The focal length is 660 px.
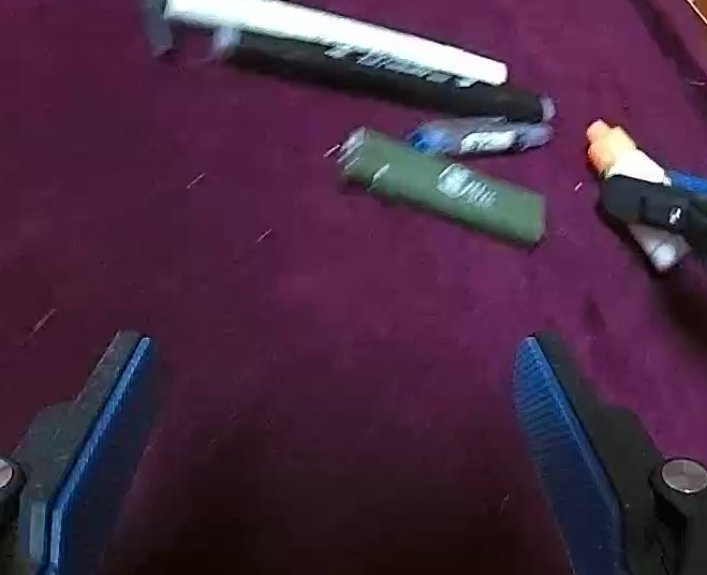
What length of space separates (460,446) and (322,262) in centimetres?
7.3

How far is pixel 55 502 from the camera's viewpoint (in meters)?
0.075

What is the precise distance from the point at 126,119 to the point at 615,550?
7.48 inches

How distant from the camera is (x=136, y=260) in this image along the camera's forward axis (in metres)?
0.186

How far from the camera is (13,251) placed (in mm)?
170

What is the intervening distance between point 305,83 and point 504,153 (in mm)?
89

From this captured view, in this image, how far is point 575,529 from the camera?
0.287ft

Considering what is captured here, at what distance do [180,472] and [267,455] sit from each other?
0.025 meters

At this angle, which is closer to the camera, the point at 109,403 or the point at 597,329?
the point at 109,403

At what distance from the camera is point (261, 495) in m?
0.172

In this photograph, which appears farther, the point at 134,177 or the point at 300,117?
the point at 300,117

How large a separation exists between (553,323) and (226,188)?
12.7cm

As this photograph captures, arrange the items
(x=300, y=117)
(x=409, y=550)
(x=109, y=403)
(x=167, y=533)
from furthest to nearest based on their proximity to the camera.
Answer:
(x=300, y=117), (x=409, y=550), (x=167, y=533), (x=109, y=403)

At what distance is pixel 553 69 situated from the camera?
1.021ft

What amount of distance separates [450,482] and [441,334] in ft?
0.162

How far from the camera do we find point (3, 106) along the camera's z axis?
0.186m

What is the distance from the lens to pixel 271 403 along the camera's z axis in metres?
0.184

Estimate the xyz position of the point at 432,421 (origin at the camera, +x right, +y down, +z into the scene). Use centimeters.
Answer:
(2.4, 4.2, 20.1)

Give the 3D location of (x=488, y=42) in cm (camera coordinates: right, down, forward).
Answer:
(6.7, -11.7, 29.9)

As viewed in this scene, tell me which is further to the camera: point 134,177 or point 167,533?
point 134,177

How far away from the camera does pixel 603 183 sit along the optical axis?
0.892ft

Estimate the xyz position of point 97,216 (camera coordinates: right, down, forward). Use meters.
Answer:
(-0.076, -0.020, 0.186)

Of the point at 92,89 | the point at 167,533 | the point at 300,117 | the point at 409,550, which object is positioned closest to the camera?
the point at 167,533
